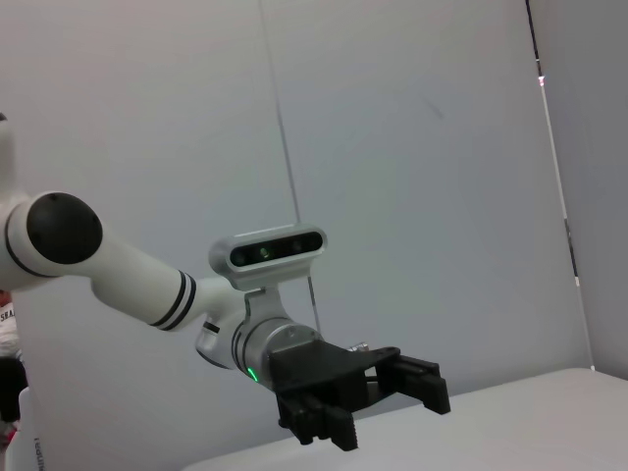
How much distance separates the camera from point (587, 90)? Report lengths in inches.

~32.2 inches

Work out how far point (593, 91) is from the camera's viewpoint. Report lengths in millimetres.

~806 millimetres

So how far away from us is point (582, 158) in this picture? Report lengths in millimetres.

~862 millimetres

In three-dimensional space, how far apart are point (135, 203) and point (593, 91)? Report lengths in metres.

~0.647 metres

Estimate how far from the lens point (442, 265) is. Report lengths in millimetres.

~919 millimetres

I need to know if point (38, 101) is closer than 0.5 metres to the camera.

no

